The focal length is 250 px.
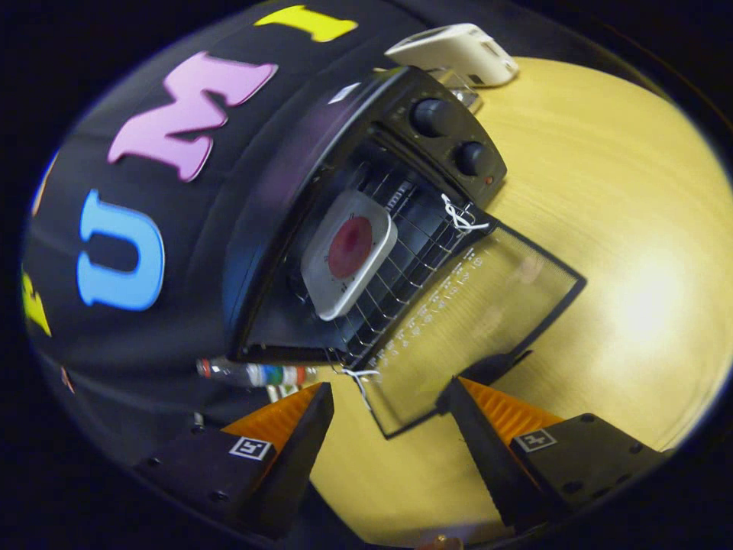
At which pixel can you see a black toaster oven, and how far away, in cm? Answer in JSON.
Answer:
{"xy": [322, 191], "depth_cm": 15.9}

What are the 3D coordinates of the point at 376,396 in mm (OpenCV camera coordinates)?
(9, 175, 276)

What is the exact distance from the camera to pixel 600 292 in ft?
0.488

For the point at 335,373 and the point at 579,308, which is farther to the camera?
the point at 335,373

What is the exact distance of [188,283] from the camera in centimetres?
52.4

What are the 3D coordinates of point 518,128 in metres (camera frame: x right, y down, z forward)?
(0.214, -0.251, 0.243)

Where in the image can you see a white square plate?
(349, 256)

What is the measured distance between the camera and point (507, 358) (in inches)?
7.71

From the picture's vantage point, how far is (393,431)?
24.5 centimetres

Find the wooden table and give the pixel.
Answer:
(628,229)

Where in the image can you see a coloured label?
[254,374]

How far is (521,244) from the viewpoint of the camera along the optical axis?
216mm

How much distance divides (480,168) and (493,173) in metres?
0.034

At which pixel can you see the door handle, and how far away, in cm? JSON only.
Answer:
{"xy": [494, 367], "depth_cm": 20.1}

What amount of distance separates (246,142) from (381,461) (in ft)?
2.375

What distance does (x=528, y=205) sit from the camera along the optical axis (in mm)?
218

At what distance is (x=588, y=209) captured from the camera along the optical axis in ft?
0.545

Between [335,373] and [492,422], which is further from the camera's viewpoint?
[335,373]

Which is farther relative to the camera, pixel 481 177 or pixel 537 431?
pixel 481 177

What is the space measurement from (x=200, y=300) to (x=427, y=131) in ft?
2.275

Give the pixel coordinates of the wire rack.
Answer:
(406, 252)

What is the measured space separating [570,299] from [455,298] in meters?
0.125

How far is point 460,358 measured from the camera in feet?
0.747
